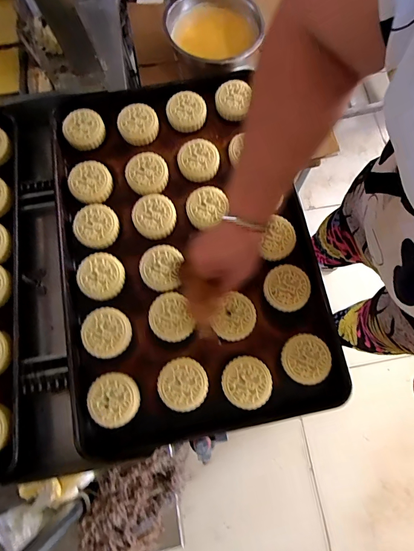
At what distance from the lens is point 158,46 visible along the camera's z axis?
0.81m

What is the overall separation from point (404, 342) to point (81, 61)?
851 millimetres

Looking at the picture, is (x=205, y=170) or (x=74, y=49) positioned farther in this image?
(x=74, y=49)

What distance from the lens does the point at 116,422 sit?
49.9 centimetres

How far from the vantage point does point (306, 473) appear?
114.1 centimetres

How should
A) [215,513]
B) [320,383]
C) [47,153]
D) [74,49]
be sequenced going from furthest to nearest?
[215,513]
[47,153]
[74,49]
[320,383]

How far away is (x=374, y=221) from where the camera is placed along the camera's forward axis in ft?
1.58

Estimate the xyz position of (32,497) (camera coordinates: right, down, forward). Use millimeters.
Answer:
(-240, 305, 500)

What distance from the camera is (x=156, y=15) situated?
0.81 metres

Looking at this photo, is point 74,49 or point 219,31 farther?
point 219,31

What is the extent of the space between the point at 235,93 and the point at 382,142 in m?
1.01

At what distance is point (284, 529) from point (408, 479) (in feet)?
1.44

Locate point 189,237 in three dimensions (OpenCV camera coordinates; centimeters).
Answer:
(-3.0, -6.8, 59.0)

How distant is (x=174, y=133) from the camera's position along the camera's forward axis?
0.62 metres

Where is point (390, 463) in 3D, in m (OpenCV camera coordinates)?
(0.612, 0.622, 1.148)

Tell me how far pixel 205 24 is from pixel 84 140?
0.49 metres

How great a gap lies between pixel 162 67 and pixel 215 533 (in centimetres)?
135.6

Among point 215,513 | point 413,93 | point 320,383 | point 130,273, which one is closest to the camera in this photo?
point 413,93

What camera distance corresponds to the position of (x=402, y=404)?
45.74 inches

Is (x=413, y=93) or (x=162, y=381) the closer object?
(x=413, y=93)

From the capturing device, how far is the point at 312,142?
0.35 m

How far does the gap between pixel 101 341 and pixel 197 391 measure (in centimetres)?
16.1

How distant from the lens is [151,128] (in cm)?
59.6
